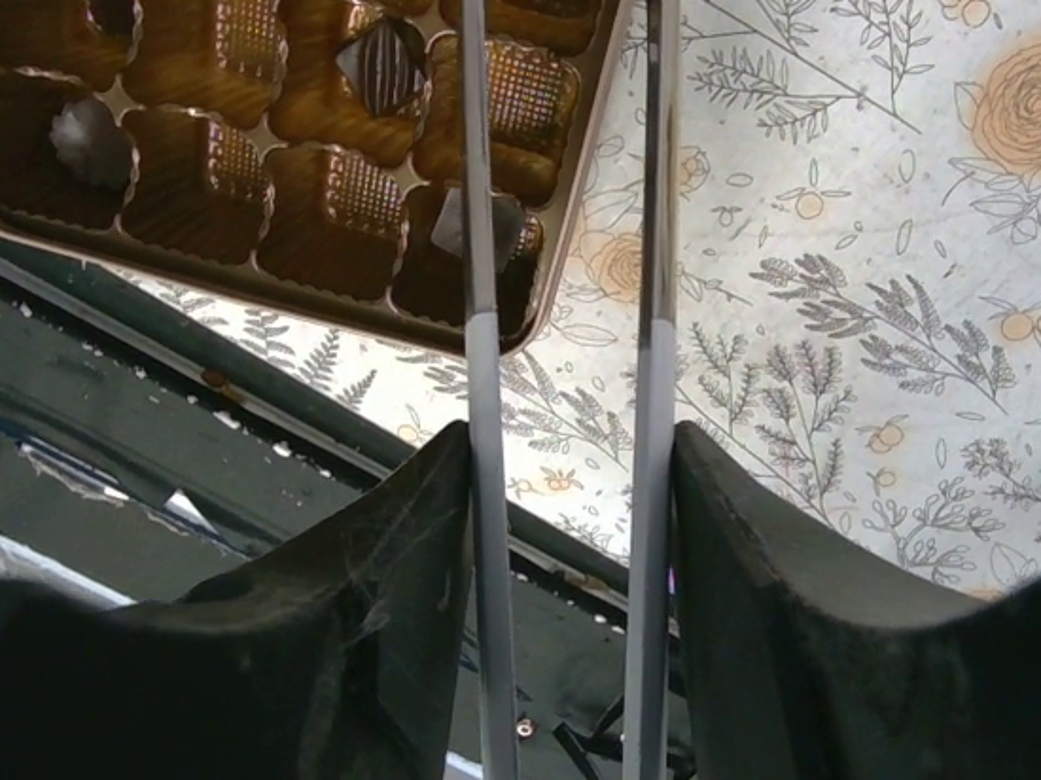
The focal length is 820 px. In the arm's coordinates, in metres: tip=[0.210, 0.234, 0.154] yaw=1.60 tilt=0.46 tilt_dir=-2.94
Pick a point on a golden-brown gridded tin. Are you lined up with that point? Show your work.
Golden-brown gridded tin: at (192, 42)
Spot straight below the gripper: (611, 211)
Offset right in the picture: about -0.122 m
Offset up in the picture: about 0.060 m
Picture right, in the arm's axes = (cos(yaw), sin(yaw)) = (cos(1.60), sin(1.60)) = (-0.029, 1.000)
Picture up, in the arm's axes = (-sin(yaw), cos(yaw)) = (-1.000, -0.029)
Move = offset right * picture right + offset up * picture up = -0.122 * (-0.029, 1.000) + 0.060 * (-1.000, -0.029) = (-0.056, -0.124) m
New position = tip + move = (0.210, 0.234) + (-0.056, -0.124) = (0.154, 0.110) m
Length of the move = sqrt((-0.056)^2 + (-0.124)^2) = 0.136 m
Lined up (within 0.02 m)? 0.136 >= 0.02, so no
